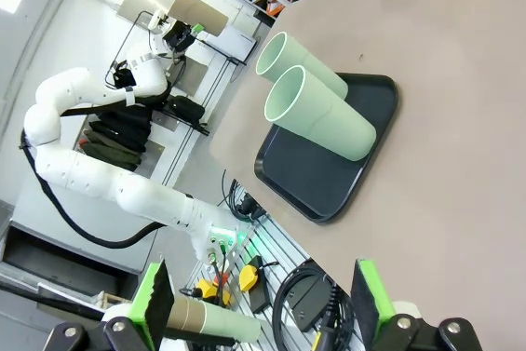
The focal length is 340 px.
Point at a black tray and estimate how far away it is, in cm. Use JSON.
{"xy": [314, 178], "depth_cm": 58.7}
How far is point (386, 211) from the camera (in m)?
0.426
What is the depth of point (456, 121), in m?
0.376
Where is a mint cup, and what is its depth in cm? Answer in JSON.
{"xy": [300, 105], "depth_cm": 41.7}
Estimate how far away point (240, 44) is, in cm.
412.5
